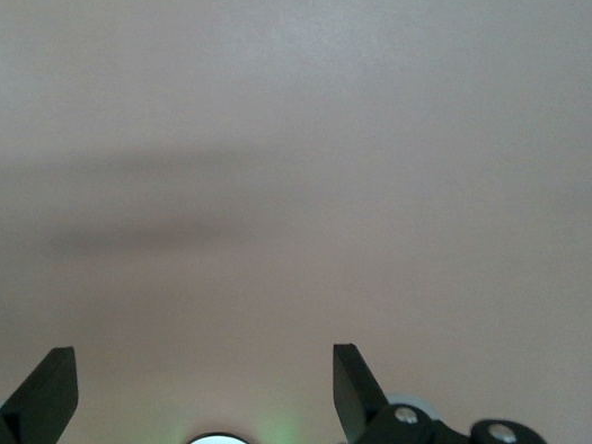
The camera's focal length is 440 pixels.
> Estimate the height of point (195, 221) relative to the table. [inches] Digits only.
0.0
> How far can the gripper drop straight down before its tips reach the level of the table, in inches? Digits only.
17.7
